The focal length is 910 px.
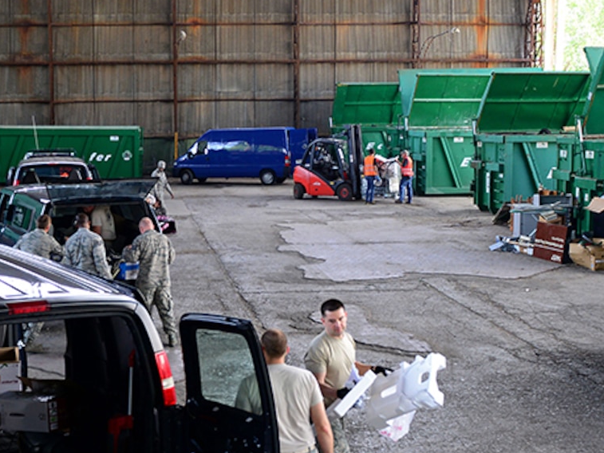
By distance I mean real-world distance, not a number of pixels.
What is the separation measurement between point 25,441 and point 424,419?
144 inches

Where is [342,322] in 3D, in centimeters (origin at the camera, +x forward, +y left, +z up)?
(536, -23, -56)

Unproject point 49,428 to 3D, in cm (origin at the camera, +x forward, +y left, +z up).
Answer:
(487, 139, -112)

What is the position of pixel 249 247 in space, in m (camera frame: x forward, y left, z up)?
(16.58, 0.98, -0.39)

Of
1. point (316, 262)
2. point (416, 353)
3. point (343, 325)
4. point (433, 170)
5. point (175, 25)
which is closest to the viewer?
point (343, 325)

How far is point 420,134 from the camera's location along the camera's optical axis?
26202mm

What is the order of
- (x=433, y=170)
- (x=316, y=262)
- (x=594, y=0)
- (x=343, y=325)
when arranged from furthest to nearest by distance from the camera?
(x=594, y=0)
(x=433, y=170)
(x=316, y=262)
(x=343, y=325)

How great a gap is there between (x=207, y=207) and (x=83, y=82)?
12486 millimetres

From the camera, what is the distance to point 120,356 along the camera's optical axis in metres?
4.63

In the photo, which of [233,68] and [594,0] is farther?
[594,0]

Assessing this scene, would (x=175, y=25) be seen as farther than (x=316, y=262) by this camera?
Yes

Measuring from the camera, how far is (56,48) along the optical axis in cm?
3357

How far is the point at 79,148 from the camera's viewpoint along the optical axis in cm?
2953

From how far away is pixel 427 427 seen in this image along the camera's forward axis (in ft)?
24.0

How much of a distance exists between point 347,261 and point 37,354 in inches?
268

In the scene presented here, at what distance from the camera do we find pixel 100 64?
33.8m

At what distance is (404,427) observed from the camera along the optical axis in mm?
5290

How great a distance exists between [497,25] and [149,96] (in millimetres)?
13781

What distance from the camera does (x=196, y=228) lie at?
19370 mm

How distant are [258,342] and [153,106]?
1229 inches

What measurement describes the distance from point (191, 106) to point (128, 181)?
2391 cm

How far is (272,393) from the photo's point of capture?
163 inches

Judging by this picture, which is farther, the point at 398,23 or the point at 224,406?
the point at 398,23
